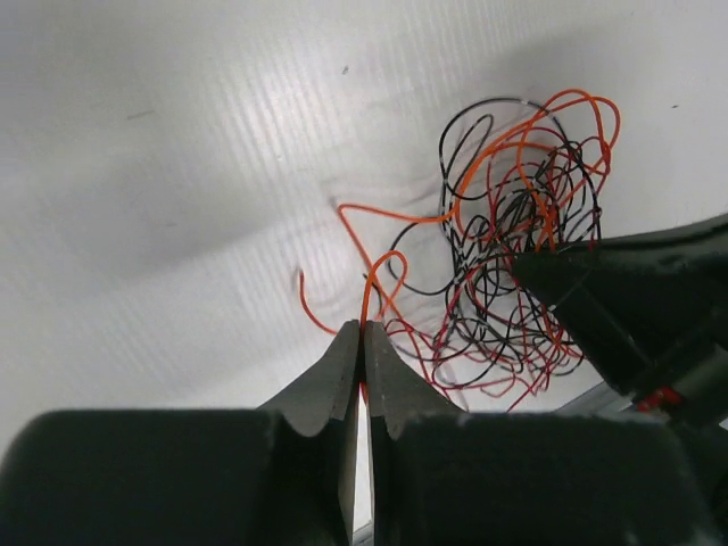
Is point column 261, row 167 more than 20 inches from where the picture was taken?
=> Nope
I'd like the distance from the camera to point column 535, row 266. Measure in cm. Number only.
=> 21.7
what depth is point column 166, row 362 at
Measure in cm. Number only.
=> 20.3
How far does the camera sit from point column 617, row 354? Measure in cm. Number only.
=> 19.4
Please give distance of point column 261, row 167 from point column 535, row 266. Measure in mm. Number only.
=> 139
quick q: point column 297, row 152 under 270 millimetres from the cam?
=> Yep
